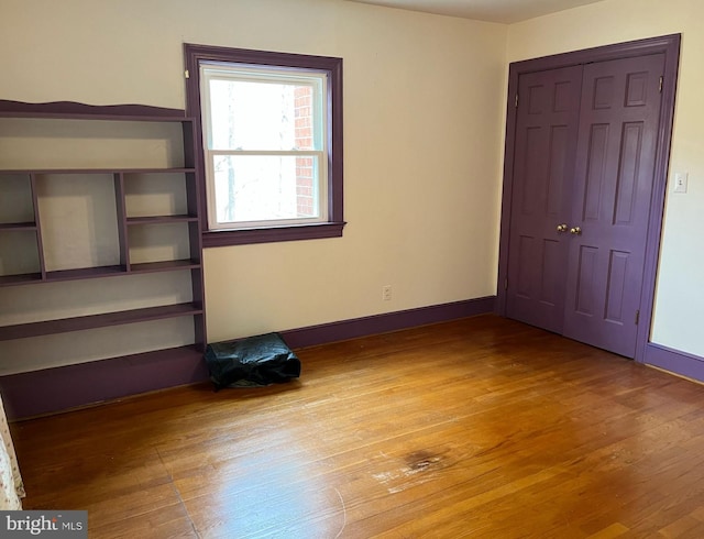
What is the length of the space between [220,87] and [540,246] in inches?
112

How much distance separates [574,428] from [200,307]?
234 centimetres

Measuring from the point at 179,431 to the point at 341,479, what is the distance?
98 cm

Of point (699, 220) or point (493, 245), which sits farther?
point (493, 245)

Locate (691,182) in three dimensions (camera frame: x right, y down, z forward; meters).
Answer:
(2.18, -0.56, 3.49)

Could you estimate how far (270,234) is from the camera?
388 centimetres

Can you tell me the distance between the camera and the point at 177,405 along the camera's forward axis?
10.6 ft

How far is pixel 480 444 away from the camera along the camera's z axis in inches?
110

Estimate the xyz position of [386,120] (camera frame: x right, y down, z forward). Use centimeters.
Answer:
(27, -117, 425)

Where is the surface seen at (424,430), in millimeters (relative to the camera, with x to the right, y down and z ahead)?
(392, 876, 2951)

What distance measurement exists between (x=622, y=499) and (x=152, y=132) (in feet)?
10.5

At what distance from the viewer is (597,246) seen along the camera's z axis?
409 cm

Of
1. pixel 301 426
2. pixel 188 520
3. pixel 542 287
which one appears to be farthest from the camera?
pixel 542 287

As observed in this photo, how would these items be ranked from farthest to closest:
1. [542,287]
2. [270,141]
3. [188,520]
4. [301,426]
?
[542,287] > [270,141] > [301,426] > [188,520]

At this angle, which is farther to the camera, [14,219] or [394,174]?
[394,174]

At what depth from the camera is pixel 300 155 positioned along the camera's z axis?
3967mm

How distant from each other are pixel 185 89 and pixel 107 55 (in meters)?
0.47

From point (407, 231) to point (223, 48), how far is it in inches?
78.2

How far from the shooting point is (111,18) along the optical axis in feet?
10.4

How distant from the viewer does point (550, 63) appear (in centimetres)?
428

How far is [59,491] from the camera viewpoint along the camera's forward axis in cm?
240

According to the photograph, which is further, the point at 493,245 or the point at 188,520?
the point at 493,245

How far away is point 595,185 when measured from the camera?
4.06 meters
